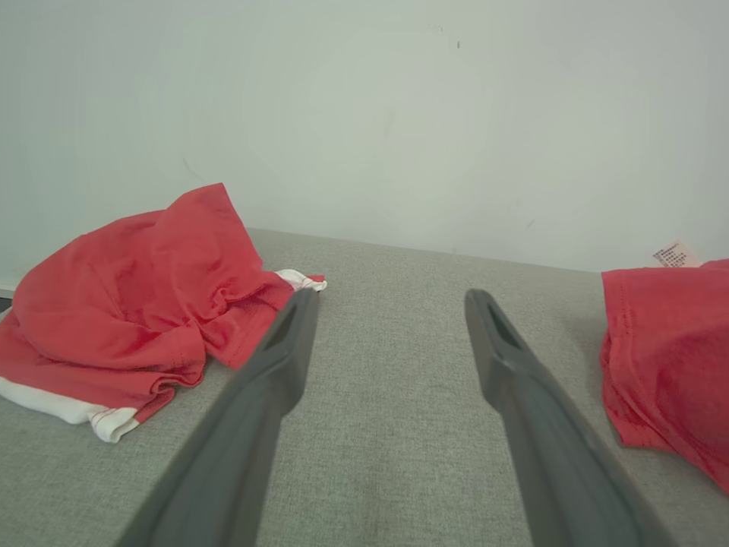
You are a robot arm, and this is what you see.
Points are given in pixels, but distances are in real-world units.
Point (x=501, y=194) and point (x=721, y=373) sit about 47.1 cm from each other.
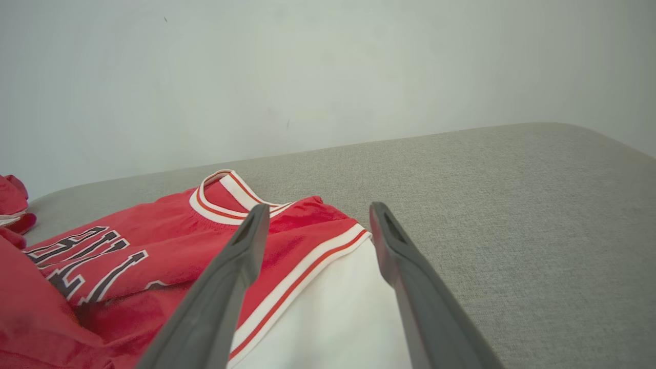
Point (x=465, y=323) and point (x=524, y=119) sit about 66.8 cm from each other.
